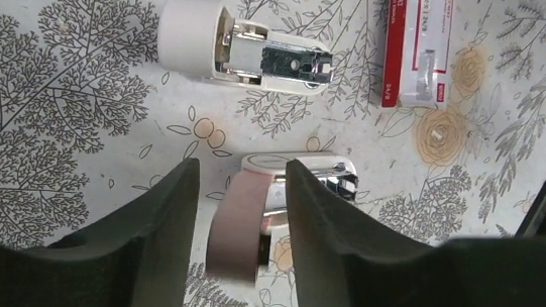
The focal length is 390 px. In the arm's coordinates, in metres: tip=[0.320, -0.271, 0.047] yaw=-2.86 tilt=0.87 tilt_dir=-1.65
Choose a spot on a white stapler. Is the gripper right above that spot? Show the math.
White stapler: at (247, 54)
Where the gripper would land: (211, 150)
Error right in the picture ≈ 0.008 m
Error up in the picture ≈ 0.042 m
Picture right, in the arm's axes = (cos(yaw), sin(yaw)) = (cos(-2.86), sin(-2.86)) = (-0.961, -0.278)
Picture up, in the arm's axes = (-sin(yaw), cos(yaw)) = (0.278, -0.961)
Move = error right × picture right + error up × picture up = 0.008 × (-0.961, -0.278) + 0.042 × (0.278, -0.961) = (0.004, -0.043) m
New position = tip + move = (0.320, -0.271) + (0.004, -0.043) = (0.324, -0.314) m
Length of the move = √(0.004² + (-0.043)²) = 0.043 m
Lined up (within 0.02 m)? 0.043 ≥ 0.02, so no
